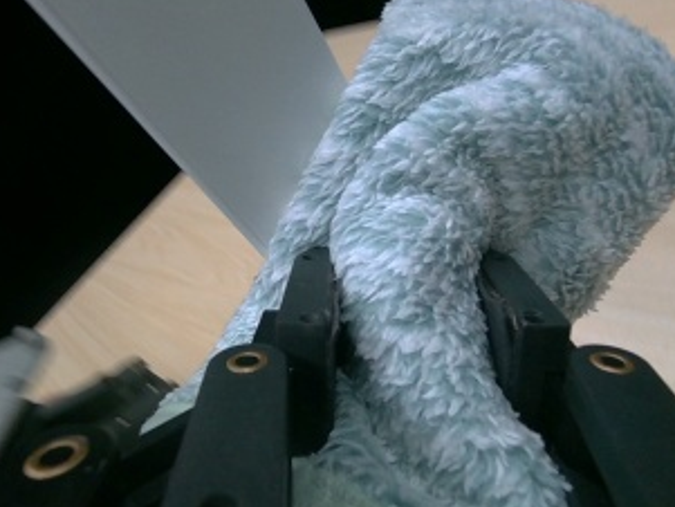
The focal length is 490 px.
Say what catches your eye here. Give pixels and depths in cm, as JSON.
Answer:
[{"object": "fluffy cloth", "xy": [463, 207], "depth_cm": 8.5}]

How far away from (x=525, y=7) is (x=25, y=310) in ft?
3.951

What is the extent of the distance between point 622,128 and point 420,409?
0.205 ft

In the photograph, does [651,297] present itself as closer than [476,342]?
No

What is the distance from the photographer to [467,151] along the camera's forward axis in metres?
0.084

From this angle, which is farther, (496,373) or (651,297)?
(651,297)

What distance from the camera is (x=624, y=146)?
0.088 meters

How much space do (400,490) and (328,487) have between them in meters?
0.010

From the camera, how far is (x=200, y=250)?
1.375ft

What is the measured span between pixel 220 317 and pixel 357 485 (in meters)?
0.286

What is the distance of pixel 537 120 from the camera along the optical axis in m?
0.083

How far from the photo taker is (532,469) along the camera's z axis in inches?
2.48

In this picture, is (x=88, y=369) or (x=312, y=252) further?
(x=88, y=369)

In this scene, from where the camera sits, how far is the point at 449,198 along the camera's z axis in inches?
3.32

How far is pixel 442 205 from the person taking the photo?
0.083 meters

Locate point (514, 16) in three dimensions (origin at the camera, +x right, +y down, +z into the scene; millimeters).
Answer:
(32, -42, 86)

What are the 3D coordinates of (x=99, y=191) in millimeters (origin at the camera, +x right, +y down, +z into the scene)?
(-530, -138, 1106)

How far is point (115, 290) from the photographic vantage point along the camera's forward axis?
447mm
